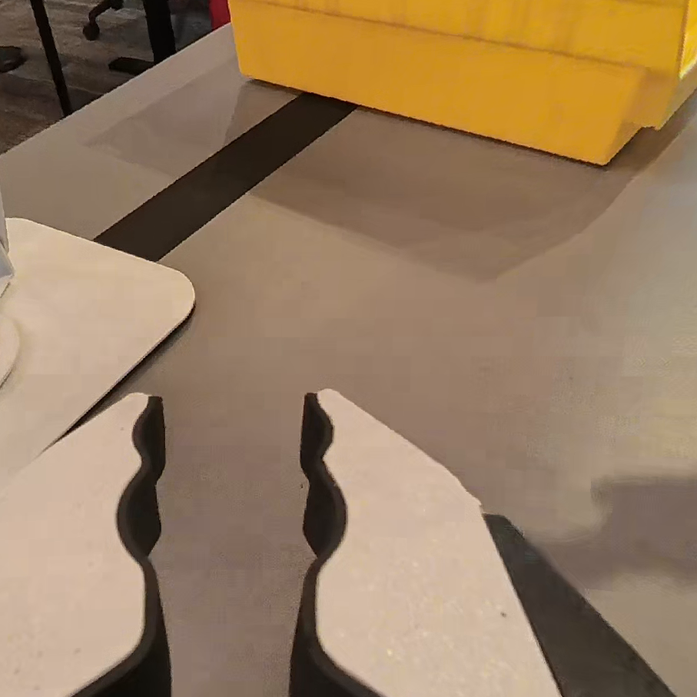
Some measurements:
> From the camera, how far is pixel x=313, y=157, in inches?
16.1 inches
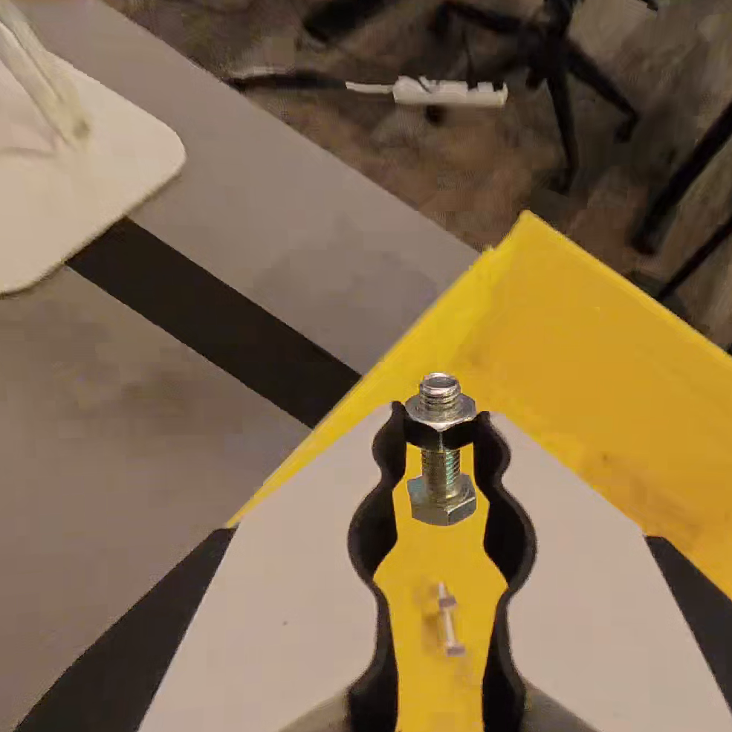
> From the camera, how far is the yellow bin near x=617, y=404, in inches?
12.9 inches
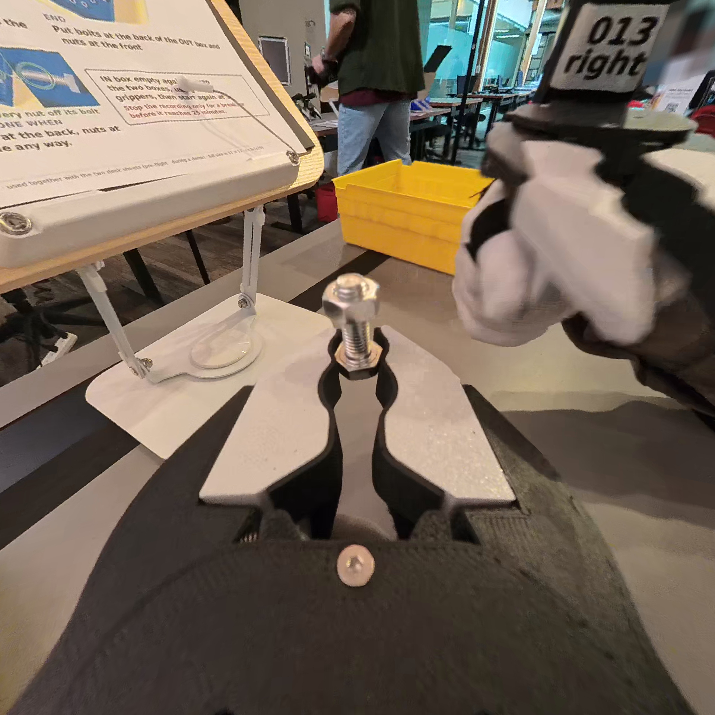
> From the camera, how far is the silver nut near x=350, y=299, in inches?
3.4 inches
